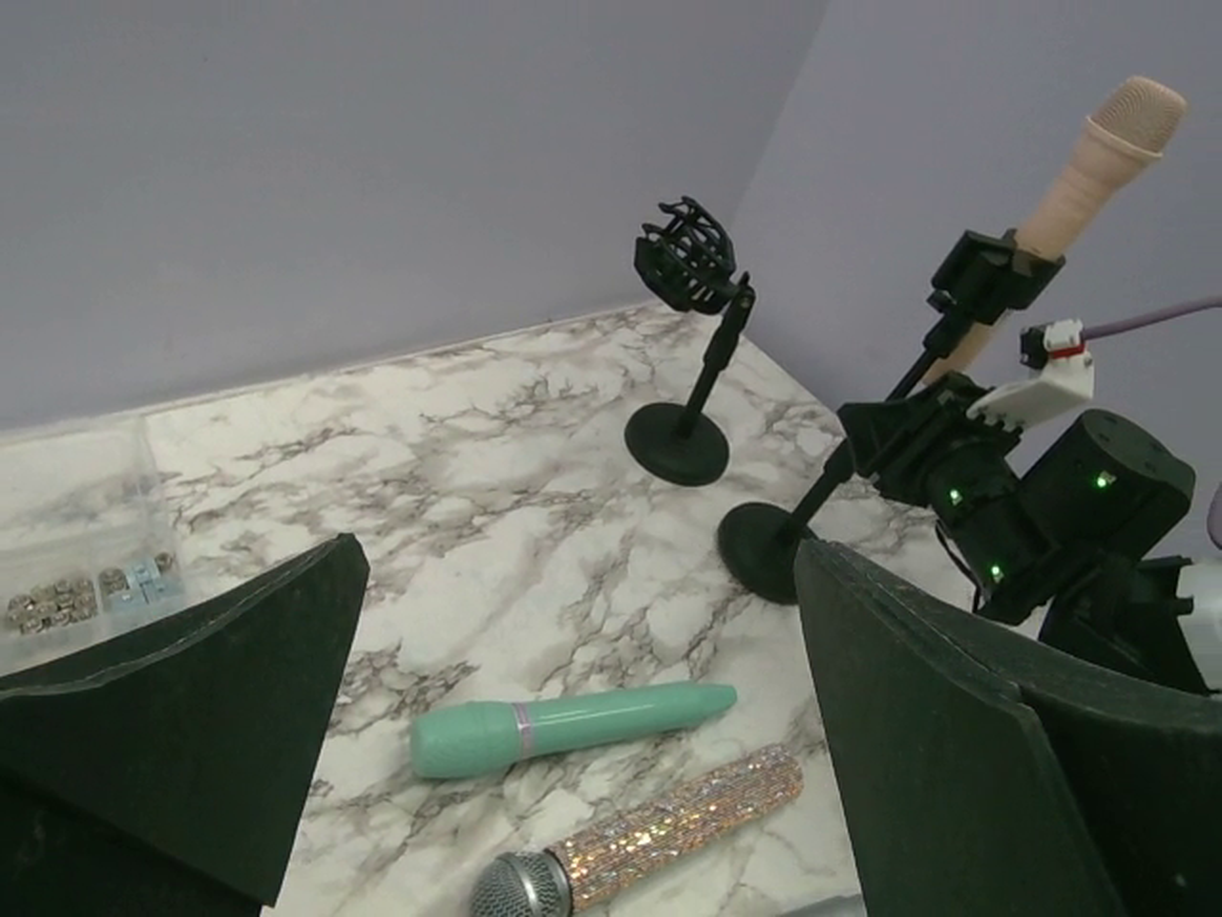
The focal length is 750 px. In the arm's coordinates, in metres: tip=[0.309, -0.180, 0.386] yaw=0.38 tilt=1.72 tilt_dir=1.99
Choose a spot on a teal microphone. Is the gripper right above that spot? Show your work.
Teal microphone: at (482, 736)
Where the gripper would land: below the picture
Offset right in the picture: about 0.012 m
Offset up in the picture: about 0.134 m
Picture right, in the arm's axes = (cos(yaw), sin(yaw)) = (cos(0.38), sin(0.38)) = (0.929, 0.371)
Picture up, in the arm's axes = (-sin(yaw), cos(yaw)) = (-0.371, 0.929)
Move = offset right * picture right + offset up * picture up = 0.012 * (0.929, 0.371) + 0.134 * (-0.371, 0.929) = (-0.039, 0.129) m
Target = tip + move = (0.309, -0.180) + (-0.039, 0.129) = (0.270, -0.051) m
Length of the move = sqrt((-0.039)^2 + 0.129^2) = 0.135 m
Lined up (within 0.02 m)? 0.135 >= 0.02, so no
